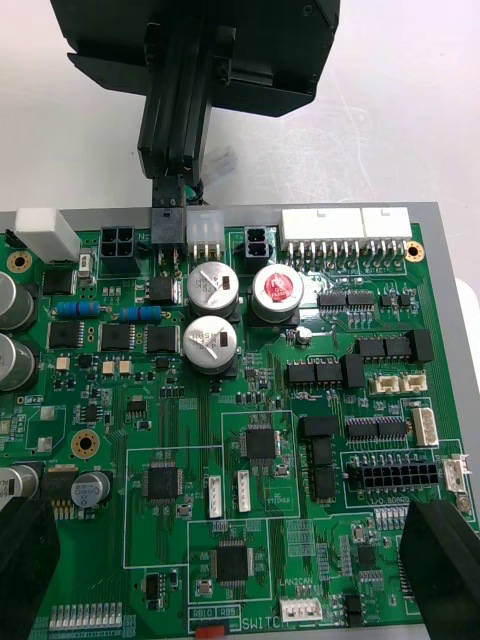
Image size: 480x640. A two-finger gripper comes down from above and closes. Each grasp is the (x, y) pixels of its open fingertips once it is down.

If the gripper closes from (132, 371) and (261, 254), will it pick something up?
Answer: No

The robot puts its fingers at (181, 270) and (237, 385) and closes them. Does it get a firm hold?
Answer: Yes

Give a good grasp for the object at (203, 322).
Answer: [[182, 265], [241, 388]]

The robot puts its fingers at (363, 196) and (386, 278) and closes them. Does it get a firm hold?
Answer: Yes

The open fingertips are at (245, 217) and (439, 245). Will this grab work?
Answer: No

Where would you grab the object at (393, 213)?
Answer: [[334, 192], [351, 287]]

